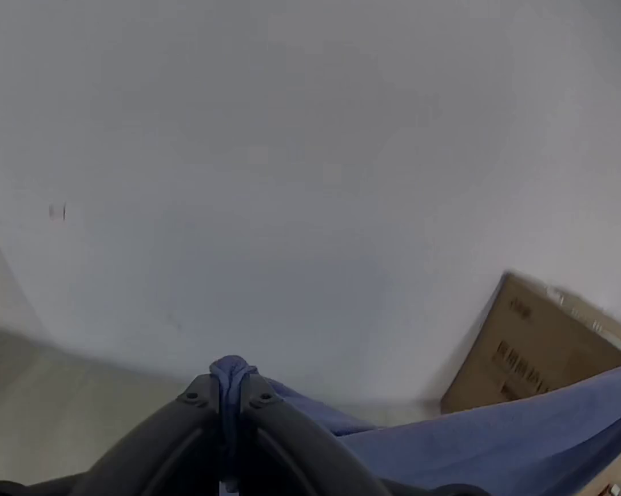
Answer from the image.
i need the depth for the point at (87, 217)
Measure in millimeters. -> The depth is 621 mm.
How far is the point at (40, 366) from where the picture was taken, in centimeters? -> 58 cm.
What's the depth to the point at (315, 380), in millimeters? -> Maybe 883 mm.
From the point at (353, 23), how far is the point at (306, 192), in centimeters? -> Approximately 41 cm.
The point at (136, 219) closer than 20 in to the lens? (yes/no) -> No.
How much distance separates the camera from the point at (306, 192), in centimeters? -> Its depth is about 71 cm.
